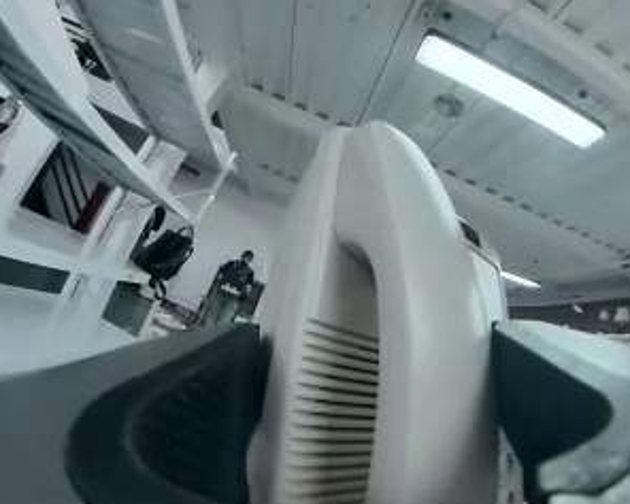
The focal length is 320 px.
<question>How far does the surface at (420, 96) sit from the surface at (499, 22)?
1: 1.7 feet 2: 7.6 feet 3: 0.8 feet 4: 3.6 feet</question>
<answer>4: 3.6 feet</answer>
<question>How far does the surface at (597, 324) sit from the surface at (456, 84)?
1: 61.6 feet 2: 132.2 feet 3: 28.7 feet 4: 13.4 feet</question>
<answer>4: 13.4 feet</answer>
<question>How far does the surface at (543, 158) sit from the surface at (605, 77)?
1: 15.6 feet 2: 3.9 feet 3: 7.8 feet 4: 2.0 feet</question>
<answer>2: 3.9 feet</answer>
